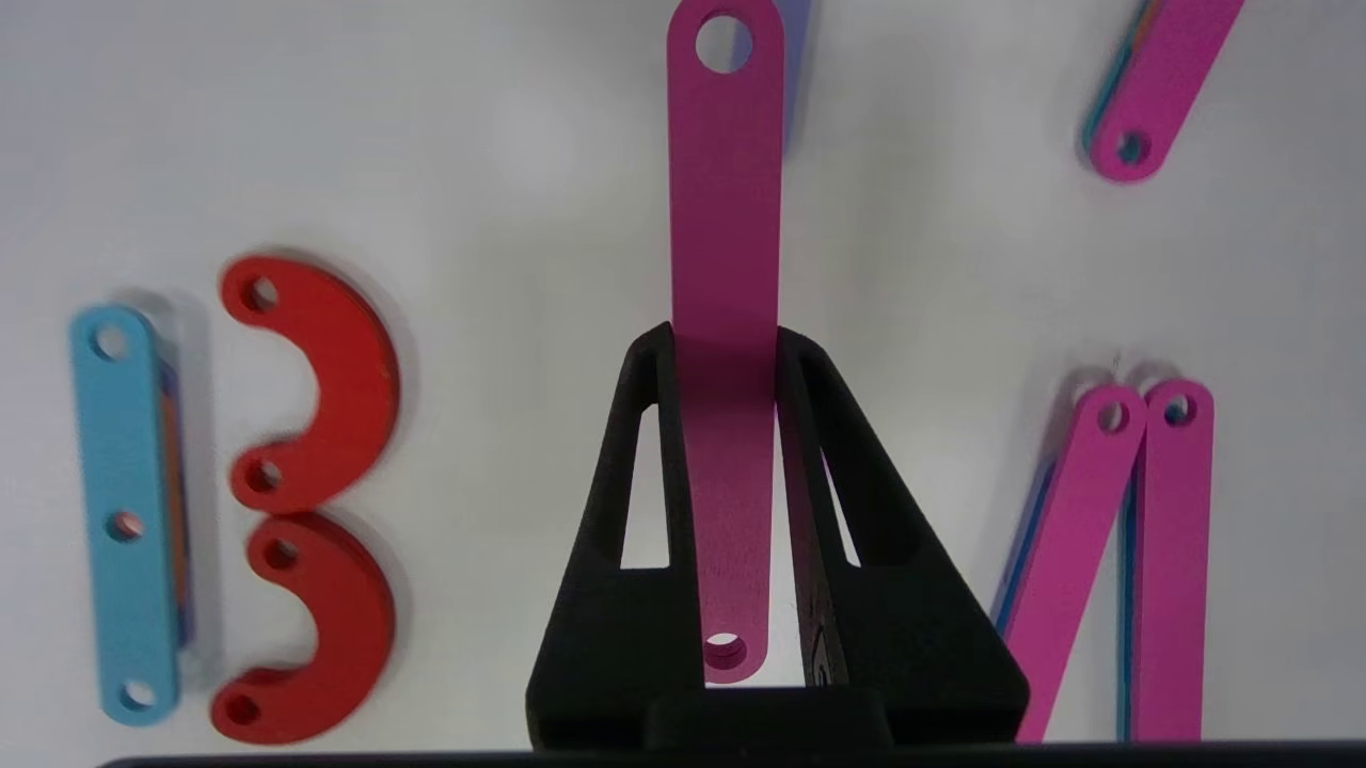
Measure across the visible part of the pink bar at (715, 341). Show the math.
Physical size ≈ 1.8 cm
Endpoints: (674, 341), (776, 341)
Size in pixels = 776 − 674 = 102 px
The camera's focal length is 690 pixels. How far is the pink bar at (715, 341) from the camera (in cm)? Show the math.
Distance = focal length × physical size ÷ size in pixels = 690 × 1.8 ÷ 102 = 12.2 cm
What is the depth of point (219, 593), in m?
0.200
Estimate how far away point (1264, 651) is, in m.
0.216
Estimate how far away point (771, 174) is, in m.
0.111
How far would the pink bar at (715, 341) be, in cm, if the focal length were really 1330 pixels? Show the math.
Distance = focal length × physical size ÷ size in pixels = 1330 × 1.8 ÷ 102 = 23.5 cm
